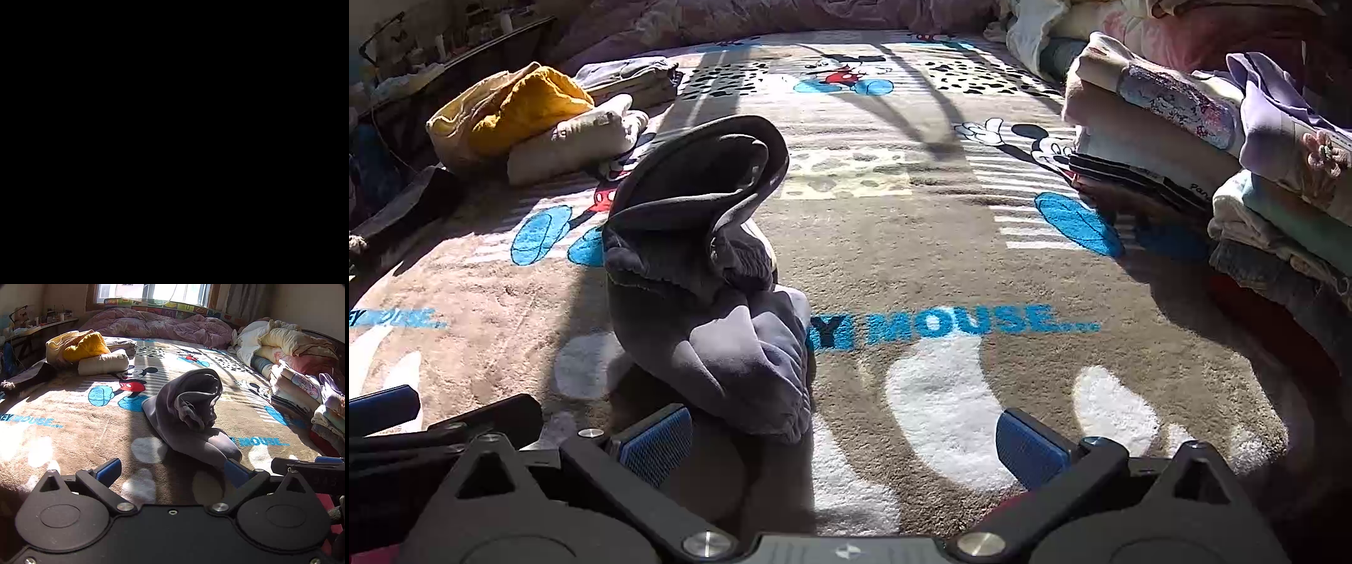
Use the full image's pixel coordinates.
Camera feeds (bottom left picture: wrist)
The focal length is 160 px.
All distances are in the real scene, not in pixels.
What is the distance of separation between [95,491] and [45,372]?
625 millimetres

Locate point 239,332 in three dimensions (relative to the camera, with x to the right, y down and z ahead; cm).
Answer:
(71.0, -96.6, 141.8)

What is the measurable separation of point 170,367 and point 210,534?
69.7 cm

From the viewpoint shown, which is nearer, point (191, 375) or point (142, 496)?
point (142, 496)

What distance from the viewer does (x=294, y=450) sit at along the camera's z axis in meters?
0.363

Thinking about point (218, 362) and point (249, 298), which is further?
point (249, 298)

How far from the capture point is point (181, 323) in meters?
1.477

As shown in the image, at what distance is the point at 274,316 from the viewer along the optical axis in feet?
4.449

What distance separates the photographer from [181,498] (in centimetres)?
23.8

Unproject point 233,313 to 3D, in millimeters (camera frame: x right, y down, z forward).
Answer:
(720, -1304, 1502)

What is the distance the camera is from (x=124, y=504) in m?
0.062

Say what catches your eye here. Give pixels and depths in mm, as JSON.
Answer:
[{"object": "blanket", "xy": [71, 439], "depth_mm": 282}, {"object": "grey garment", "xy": [189, 411], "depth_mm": 262}]

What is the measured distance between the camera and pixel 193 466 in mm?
293

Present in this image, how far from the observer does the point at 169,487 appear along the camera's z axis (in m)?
0.251

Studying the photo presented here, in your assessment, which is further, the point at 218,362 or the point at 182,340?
the point at 182,340

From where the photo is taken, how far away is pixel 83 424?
0.324 metres

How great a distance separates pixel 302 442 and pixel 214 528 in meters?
0.535

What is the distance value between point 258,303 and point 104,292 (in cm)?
183.0
